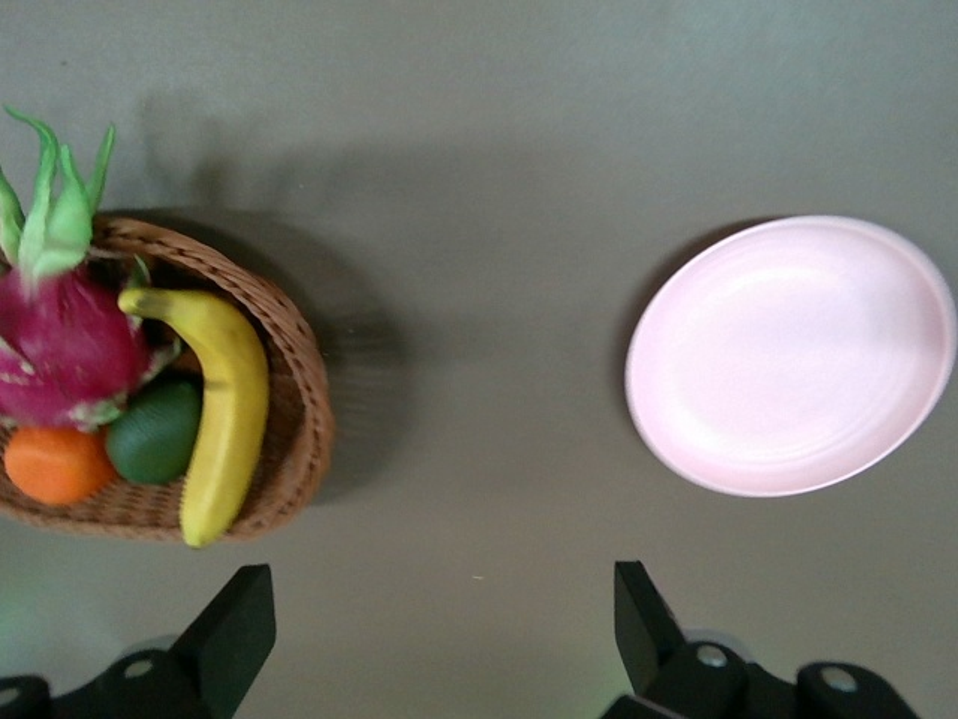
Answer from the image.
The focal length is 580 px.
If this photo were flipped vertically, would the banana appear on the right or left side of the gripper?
left
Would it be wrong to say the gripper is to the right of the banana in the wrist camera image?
no
